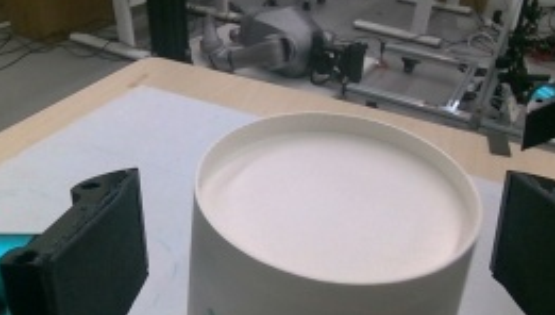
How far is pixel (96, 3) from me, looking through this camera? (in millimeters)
2379mm
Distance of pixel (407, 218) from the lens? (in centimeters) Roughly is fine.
9cm
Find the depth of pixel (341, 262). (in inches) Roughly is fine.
3in
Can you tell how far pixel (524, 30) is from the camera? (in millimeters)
1659mm
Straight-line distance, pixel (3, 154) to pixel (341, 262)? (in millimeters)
432mm
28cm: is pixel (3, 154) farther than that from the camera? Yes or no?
yes
